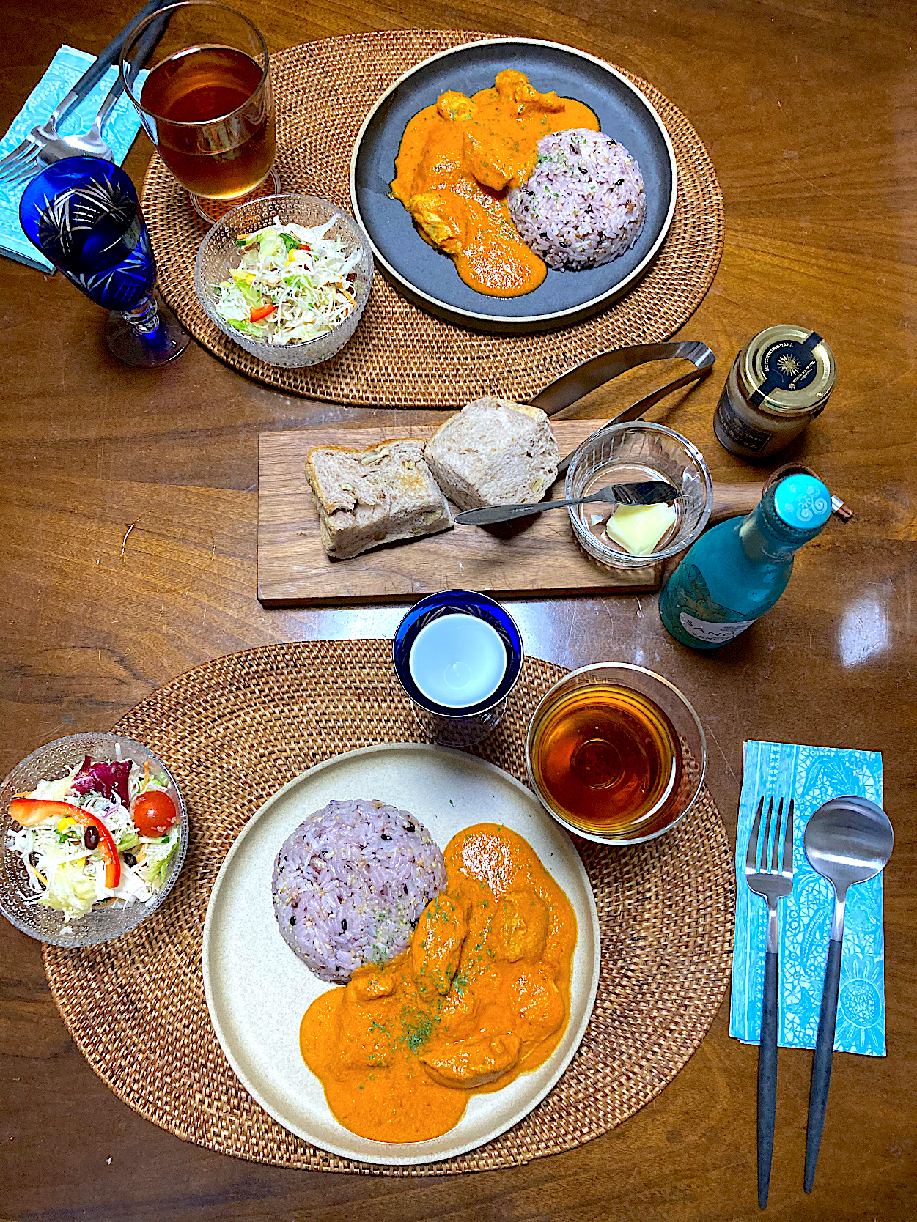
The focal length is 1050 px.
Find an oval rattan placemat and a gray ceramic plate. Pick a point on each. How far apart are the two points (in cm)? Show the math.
Oval rattan placemat: pixel (264, 753), depth ≈ 57.7 cm
Gray ceramic plate: pixel (287, 985), depth ≈ 55.2 cm
Offset in the image plane ≈ 12.0 cm
Depth offset = 57.7 − 55.2 = 2.5 cm
Straight-line distance = √(offset in the image plane² + depth offset²) = √(12.0² + 2.5²) = 12.3 cm
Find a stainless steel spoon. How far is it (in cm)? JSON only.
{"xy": [844, 867], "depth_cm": 55.6}
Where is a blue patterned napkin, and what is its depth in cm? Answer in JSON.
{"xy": [810, 909], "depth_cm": 55.5}
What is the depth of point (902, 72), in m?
0.667
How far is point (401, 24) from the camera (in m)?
0.667
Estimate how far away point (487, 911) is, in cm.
55.1
